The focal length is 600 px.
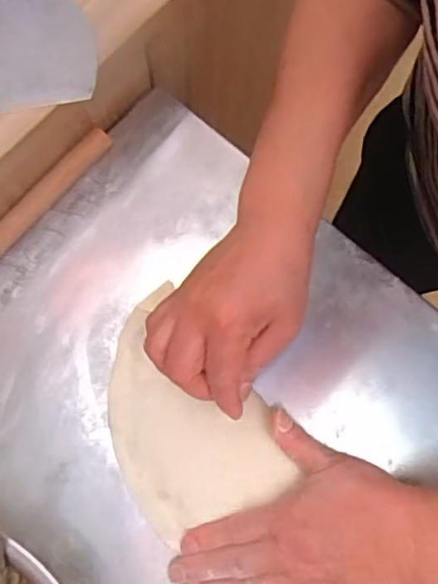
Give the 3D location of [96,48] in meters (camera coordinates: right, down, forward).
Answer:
(-0.085, -0.169, 0.399)

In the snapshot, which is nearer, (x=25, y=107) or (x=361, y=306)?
(x=25, y=107)

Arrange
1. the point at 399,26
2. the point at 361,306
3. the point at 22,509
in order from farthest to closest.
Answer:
the point at 361,306 > the point at 22,509 > the point at 399,26

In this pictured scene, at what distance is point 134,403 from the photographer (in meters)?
0.439

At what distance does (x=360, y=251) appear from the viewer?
473mm

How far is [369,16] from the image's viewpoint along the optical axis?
359 millimetres

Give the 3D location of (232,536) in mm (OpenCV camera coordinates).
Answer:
(8, 158, 405)

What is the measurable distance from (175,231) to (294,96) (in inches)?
5.85

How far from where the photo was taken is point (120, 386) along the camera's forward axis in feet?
1.458

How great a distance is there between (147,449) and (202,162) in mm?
227

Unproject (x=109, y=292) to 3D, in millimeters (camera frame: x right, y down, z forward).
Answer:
(-85, 0, 459)

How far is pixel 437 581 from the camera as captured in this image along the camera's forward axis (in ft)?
1.186

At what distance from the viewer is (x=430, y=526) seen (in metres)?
0.361

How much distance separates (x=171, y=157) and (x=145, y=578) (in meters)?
0.312

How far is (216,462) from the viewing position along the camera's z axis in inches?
16.57

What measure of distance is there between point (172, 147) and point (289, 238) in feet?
0.543

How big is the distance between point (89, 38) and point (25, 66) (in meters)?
0.048

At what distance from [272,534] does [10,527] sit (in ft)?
0.595

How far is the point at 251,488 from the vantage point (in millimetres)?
419

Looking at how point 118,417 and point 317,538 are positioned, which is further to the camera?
point 118,417

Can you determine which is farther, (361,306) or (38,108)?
(361,306)

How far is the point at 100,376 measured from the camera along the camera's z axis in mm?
446

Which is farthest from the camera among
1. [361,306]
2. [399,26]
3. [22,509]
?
[361,306]
